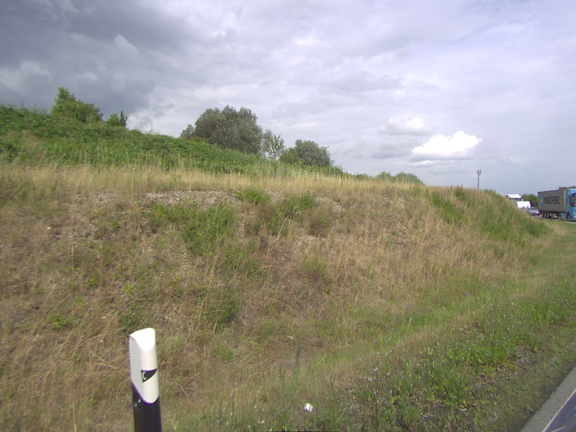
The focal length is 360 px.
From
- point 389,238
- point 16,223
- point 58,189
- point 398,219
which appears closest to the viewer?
point 16,223

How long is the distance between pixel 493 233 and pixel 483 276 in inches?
222

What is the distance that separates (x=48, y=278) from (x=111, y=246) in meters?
0.96

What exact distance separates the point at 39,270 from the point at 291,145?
62626 mm

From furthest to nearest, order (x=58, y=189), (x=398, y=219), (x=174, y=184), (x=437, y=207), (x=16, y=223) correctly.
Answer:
1. (x=437, y=207)
2. (x=398, y=219)
3. (x=174, y=184)
4. (x=58, y=189)
5. (x=16, y=223)

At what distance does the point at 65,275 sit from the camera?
4.86m

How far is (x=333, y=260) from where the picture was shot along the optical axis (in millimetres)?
7454

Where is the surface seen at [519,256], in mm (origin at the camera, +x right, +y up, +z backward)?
(7768, -1312, -11689)

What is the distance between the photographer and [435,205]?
1451 centimetres

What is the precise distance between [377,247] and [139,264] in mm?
5713

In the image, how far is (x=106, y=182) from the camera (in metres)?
7.56

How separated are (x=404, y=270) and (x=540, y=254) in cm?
702

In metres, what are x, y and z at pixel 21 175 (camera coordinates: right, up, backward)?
(-4.72, 0.69, -6.55)

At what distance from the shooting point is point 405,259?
8.95 meters

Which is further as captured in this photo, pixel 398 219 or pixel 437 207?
pixel 437 207

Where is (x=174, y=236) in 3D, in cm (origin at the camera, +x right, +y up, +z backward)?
(-194, -34, -625)

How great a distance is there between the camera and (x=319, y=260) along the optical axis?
693cm

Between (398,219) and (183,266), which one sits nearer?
(183,266)

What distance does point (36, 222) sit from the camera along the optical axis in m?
5.49

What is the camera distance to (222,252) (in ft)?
20.9

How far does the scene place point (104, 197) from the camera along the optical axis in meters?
6.62

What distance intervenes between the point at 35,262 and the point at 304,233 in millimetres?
4859
